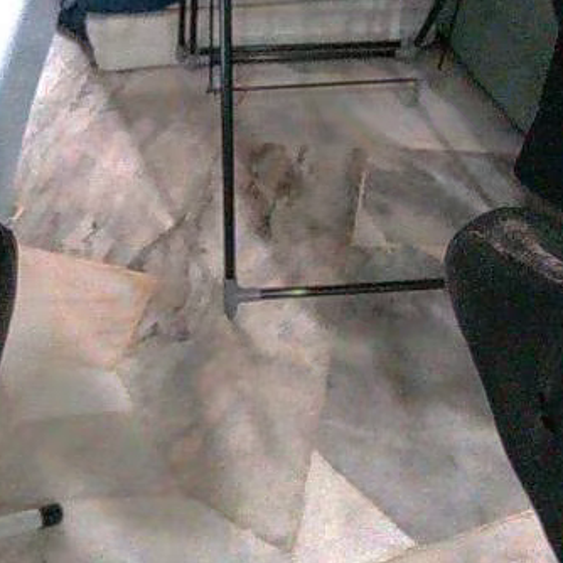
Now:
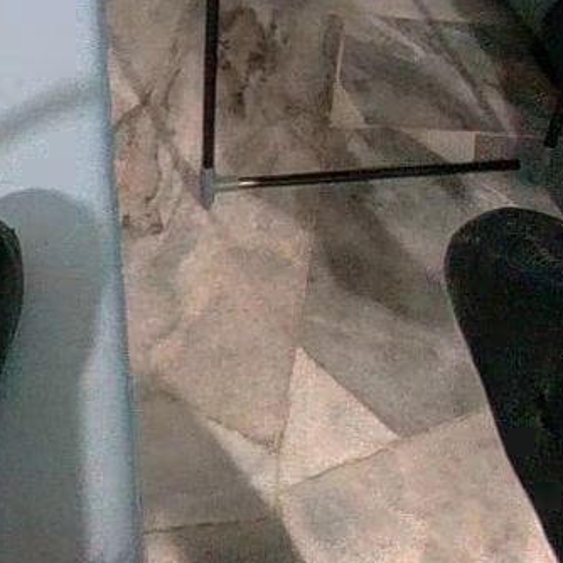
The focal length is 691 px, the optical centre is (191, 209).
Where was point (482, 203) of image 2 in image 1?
hidden
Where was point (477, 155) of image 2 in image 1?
hidden
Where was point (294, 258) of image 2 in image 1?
[313, 366]
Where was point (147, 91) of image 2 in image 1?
[182, 215]
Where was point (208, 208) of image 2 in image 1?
[231, 318]
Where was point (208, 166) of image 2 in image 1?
[229, 277]
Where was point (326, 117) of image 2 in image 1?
[348, 236]
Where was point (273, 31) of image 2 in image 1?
[300, 162]
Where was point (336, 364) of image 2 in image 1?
[352, 468]
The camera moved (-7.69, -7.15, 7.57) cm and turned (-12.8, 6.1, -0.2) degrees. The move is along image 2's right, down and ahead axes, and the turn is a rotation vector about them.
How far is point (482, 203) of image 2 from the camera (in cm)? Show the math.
Match in image 1: hidden, so can't triangulate
Depth ≈ 107.2 cm
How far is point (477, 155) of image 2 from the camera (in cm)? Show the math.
Match in image 1: hidden, so can't triangulate
Depth ≈ 113.5 cm
